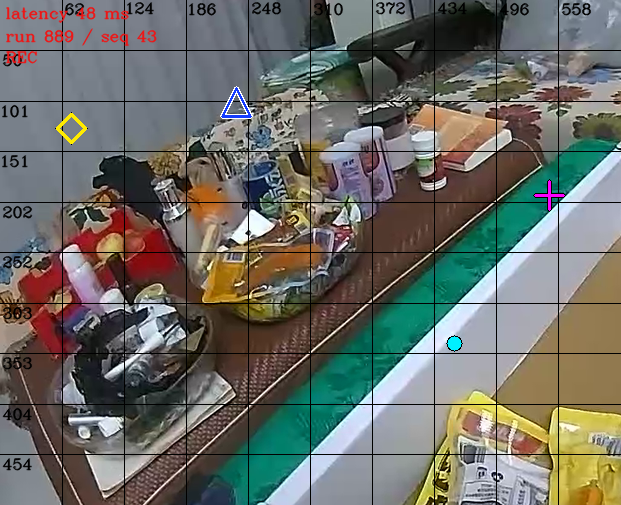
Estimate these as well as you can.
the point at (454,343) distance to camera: 31 cm
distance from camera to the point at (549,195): 59 cm
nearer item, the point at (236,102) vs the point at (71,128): The point at (71,128)
